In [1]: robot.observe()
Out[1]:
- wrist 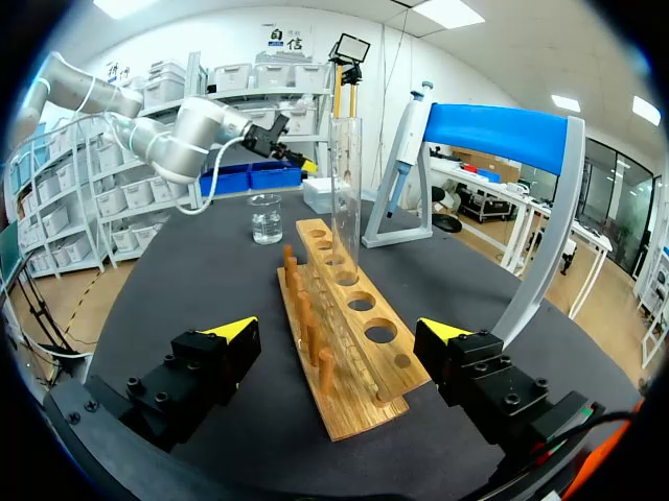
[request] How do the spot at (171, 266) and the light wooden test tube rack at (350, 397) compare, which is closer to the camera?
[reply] light wooden test tube rack at (350, 397)
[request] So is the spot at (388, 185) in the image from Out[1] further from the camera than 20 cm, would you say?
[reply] Yep
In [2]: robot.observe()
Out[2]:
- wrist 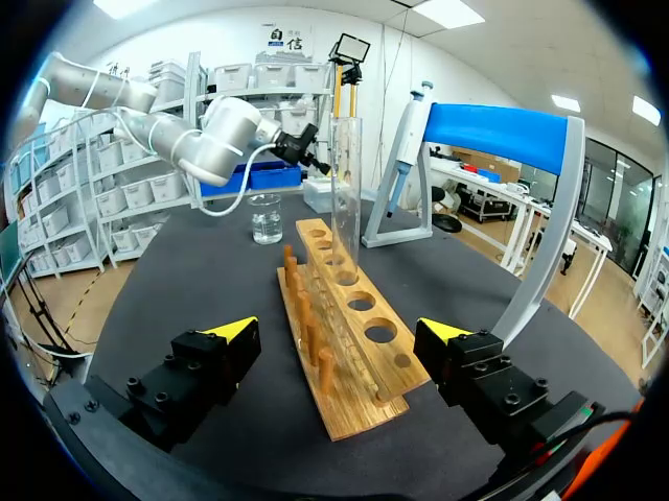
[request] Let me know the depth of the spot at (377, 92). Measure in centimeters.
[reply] 213.7
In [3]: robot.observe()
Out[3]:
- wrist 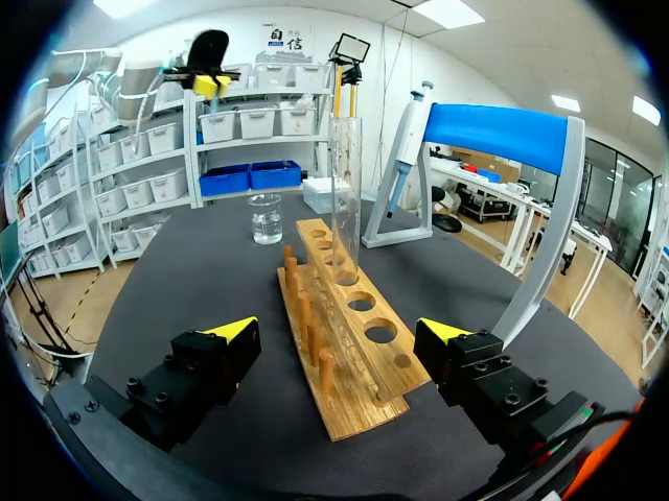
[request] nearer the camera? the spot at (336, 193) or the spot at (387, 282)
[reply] spot at (336, 193)
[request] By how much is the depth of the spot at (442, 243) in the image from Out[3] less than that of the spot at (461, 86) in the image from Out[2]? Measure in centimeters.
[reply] 199.9
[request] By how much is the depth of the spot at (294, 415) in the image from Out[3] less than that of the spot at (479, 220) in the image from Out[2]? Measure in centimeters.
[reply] 264.1
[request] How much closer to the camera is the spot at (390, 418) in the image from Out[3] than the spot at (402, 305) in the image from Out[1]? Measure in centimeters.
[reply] 14.2
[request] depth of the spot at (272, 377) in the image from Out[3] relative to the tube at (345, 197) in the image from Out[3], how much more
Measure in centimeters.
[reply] 3.4
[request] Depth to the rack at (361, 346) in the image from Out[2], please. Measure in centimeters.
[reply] 12.1
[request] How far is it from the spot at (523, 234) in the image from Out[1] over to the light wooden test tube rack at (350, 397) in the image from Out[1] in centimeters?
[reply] 178.9
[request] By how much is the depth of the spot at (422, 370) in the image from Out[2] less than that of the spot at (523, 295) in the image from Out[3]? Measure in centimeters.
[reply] 4.8
